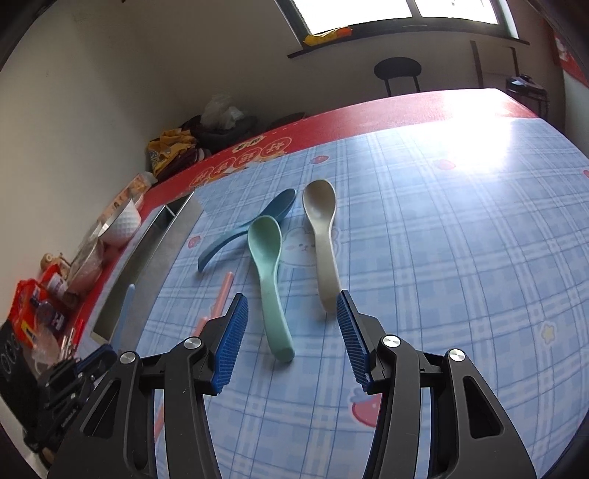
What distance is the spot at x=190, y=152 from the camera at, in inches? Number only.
33.9
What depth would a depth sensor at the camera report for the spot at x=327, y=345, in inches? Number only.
5.6
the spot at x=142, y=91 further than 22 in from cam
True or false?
True.
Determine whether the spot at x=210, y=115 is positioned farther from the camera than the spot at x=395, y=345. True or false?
True.
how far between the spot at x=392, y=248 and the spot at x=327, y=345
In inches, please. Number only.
3.6
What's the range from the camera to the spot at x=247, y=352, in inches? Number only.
6.5
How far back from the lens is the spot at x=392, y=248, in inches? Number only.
6.8
